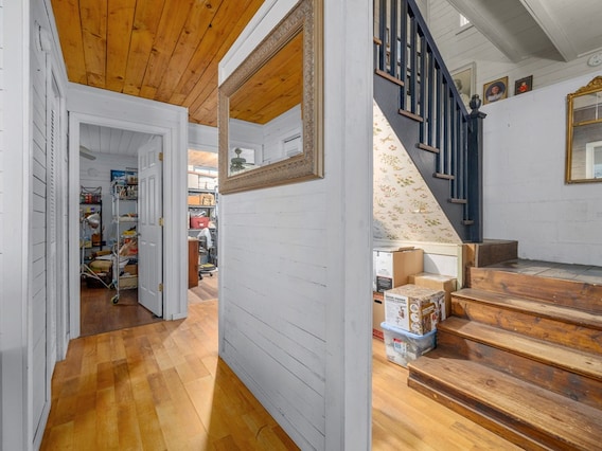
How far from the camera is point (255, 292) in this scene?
5.55ft

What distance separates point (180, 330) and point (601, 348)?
294 centimetres

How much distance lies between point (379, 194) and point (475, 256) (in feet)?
3.01

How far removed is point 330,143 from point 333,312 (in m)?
0.66

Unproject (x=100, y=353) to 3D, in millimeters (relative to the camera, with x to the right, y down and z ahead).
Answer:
(-1573, 997, 2158)

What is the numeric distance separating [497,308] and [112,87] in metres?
3.62

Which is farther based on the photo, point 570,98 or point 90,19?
point 570,98

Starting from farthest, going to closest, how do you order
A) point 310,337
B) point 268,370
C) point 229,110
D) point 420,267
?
point 420,267, point 229,110, point 268,370, point 310,337

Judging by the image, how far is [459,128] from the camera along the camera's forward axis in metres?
2.43

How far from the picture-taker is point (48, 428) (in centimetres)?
138

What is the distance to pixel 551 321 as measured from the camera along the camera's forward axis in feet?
5.84

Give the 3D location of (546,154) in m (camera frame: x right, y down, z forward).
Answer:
(2.45, -0.72, 2.97)

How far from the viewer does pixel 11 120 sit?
3.37 ft

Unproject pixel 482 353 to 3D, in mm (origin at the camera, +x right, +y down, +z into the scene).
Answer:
(1153, 813, 1873)

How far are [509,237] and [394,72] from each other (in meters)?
2.49

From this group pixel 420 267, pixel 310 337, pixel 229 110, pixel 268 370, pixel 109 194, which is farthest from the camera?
pixel 109 194

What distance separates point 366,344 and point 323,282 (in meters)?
0.29

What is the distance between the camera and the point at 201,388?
1.75m

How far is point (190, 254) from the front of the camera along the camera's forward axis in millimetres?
4323

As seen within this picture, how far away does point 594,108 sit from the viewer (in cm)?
274

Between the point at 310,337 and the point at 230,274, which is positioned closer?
the point at 310,337

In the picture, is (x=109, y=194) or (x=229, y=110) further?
(x=109, y=194)

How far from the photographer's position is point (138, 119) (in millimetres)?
2778
